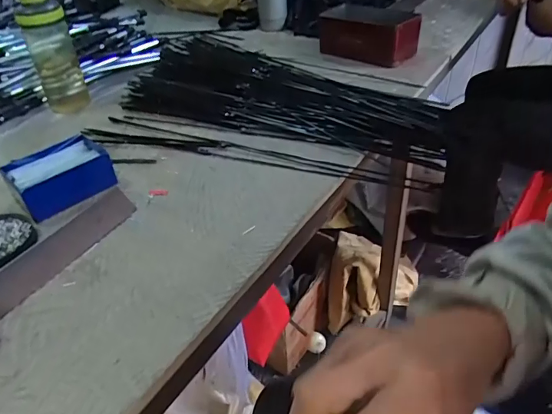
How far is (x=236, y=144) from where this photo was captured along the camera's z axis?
0.619 m

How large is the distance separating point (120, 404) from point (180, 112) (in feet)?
1.642

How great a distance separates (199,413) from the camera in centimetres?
103.1

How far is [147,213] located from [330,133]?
26.9 centimetres

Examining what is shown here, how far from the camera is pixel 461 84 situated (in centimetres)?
144.5

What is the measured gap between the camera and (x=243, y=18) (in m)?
1.223

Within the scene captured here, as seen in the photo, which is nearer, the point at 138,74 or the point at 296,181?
the point at 296,181

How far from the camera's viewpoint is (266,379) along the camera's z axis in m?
1.202

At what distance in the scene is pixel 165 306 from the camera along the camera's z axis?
38.9 centimetres

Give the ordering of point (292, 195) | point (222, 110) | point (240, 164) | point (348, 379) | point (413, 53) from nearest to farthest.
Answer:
point (348, 379) → point (292, 195) → point (240, 164) → point (222, 110) → point (413, 53)

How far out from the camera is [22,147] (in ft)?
2.253

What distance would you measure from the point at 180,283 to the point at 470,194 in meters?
0.916

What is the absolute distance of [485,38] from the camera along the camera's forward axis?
1.387 meters

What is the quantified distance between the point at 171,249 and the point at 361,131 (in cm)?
29.7

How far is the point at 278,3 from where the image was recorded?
1.265 metres

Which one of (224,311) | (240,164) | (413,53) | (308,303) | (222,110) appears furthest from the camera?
(308,303)

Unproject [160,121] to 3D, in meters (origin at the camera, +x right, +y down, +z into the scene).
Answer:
(-0.187, -0.139, 0.704)

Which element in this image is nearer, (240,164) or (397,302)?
(240,164)

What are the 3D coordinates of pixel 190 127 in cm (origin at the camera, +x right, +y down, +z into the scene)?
(-13.3, -12.4, 67.2)

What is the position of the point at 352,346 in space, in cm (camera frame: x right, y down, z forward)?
(4.2, 7.7, 24.4)

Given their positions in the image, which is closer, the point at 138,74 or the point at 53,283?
the point at 53,283

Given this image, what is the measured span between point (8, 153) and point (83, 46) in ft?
0.924

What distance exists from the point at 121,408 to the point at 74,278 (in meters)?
0.158
